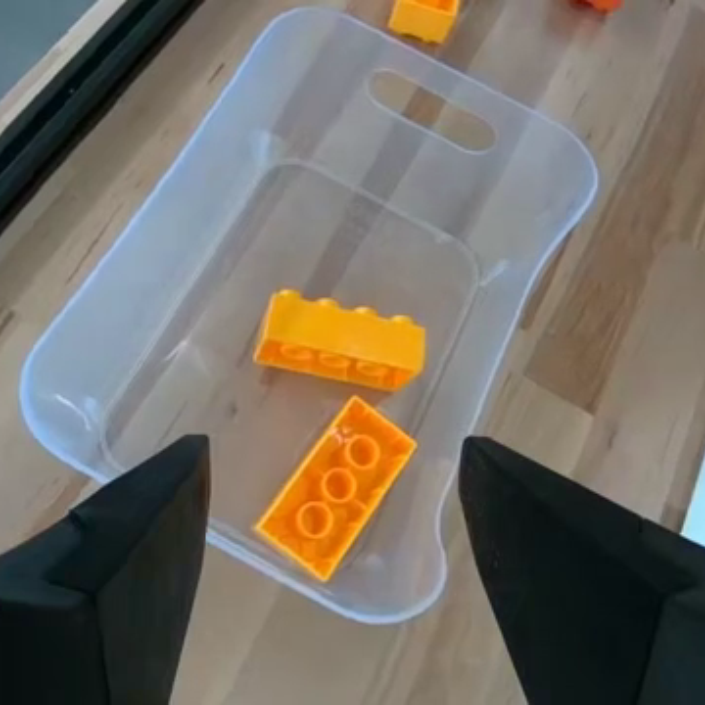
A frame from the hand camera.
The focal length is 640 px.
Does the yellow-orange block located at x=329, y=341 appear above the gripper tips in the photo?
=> Yes.
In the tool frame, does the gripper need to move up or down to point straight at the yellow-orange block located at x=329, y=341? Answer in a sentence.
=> For pointing at the yellow-orange block located at x=329, y=341, the required vertical shift in the gripper's frame is down.
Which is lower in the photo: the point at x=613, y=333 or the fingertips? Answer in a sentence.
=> The fingertips are lower in the photo.
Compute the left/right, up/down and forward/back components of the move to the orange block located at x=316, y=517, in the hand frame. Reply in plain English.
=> Looks like 0.0 centimetres to the left, 8.3 centimetres down and 10.9 centimetres forward.
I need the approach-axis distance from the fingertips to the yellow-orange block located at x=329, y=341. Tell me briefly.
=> Approx. 14.4 centimetres.
